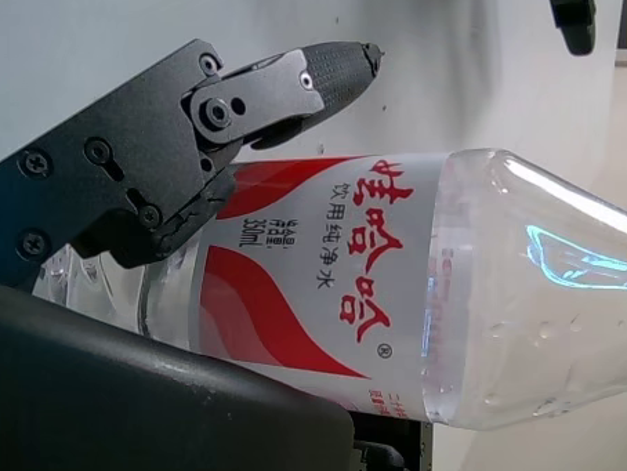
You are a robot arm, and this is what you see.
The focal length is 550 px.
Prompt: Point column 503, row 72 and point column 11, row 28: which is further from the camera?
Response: point column 503, row 72

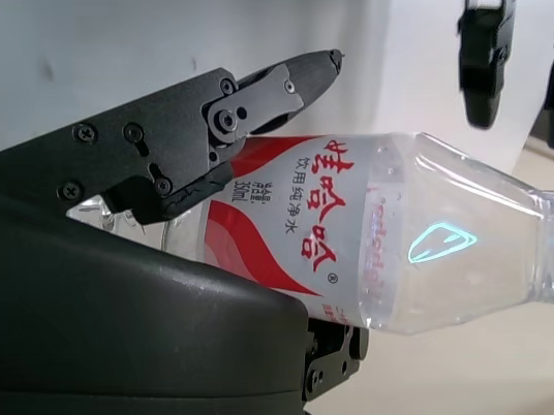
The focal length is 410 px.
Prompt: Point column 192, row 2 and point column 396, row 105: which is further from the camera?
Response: point column 396, row 105

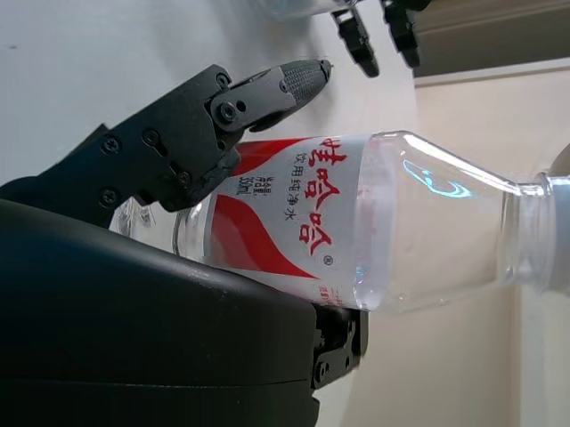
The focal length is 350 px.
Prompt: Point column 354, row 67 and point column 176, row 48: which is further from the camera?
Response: point column 354, row 67

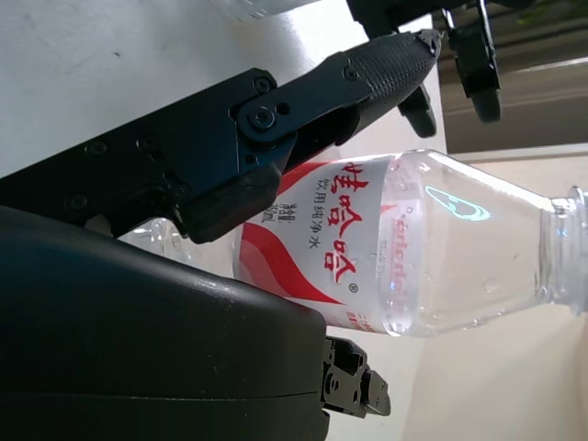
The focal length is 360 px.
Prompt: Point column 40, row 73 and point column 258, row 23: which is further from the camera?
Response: point column 258, row 23

